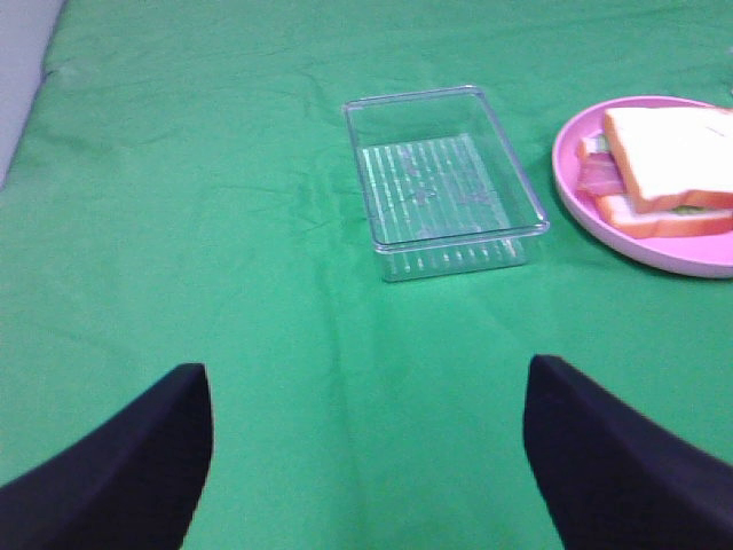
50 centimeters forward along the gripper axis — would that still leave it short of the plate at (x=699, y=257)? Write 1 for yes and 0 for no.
0
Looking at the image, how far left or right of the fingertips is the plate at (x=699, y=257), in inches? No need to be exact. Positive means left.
-11
